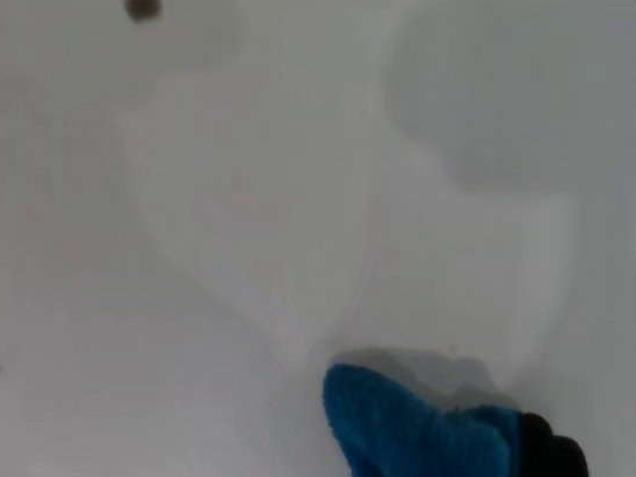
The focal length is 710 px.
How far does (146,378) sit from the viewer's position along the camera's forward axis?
204 mm

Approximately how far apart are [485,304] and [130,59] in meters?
0.126

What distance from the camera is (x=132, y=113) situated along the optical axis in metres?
0.206

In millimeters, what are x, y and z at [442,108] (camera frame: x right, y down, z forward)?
(37, -39, 211)

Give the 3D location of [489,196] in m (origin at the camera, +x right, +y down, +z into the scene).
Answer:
(0.051, -0.012, 0.211)

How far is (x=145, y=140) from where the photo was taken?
20.6cm

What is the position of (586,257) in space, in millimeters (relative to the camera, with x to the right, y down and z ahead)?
(79, 6, 211)

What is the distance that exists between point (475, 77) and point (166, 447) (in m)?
0.141

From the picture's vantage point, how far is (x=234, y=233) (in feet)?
0.677

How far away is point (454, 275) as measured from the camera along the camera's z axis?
0.686 ft

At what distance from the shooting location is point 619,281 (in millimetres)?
211

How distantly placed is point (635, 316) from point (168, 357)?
0.451 ft

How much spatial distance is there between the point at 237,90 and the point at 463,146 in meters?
0.068

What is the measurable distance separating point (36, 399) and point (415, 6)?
0.158 metres

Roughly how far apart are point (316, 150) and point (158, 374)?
3.15 inches

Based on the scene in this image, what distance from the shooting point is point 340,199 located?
8.21 inches

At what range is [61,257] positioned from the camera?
0.668 feet

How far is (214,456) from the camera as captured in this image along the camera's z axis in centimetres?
20.6
